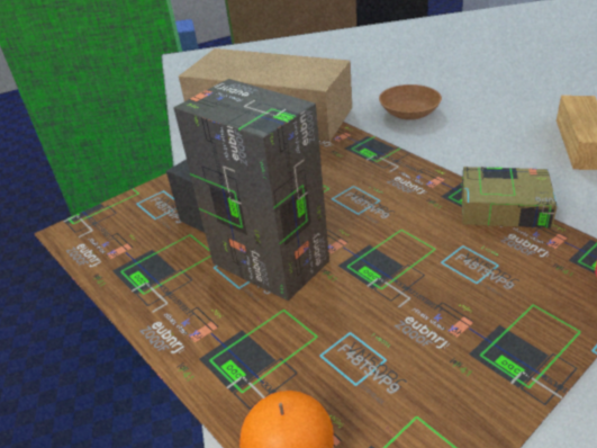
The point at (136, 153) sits 64.4 inches from the camera.
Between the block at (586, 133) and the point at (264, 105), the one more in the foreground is the point at (264, 105).
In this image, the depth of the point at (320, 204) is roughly 20.9 inches.
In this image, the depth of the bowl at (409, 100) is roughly 32.8 inches.
